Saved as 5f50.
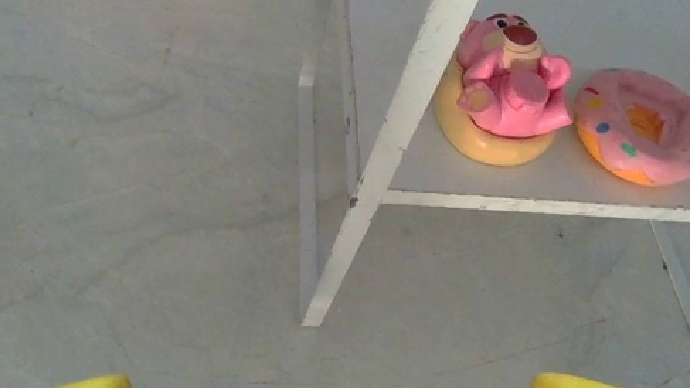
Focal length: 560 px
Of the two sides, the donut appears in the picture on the right.
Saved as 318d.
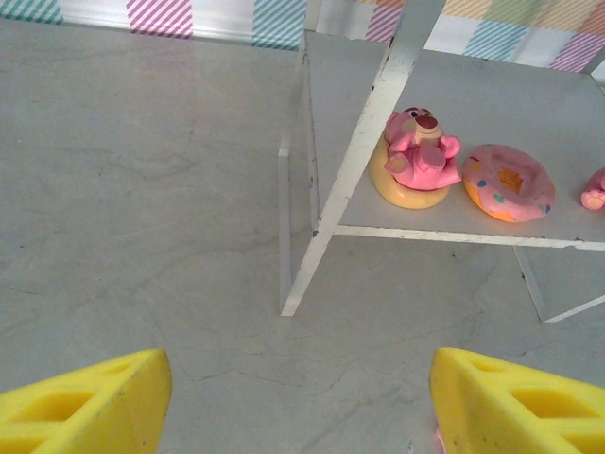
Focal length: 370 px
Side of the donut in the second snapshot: right.
